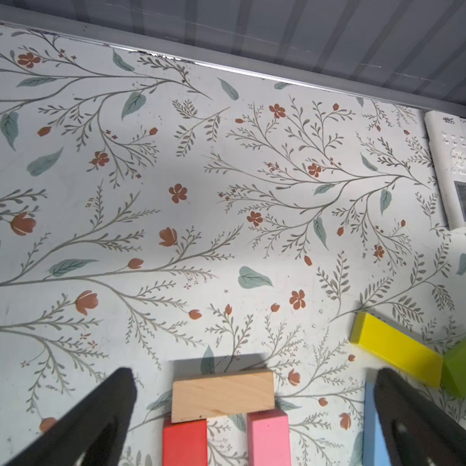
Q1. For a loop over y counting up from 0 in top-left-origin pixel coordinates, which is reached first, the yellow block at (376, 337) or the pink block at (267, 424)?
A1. The yellow block.

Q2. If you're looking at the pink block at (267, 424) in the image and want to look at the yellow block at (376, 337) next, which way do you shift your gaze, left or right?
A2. Right.

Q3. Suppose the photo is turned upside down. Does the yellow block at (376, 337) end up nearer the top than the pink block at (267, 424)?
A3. No.

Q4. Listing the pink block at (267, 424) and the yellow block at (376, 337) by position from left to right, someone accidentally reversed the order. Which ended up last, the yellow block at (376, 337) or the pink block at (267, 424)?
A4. The pink block.

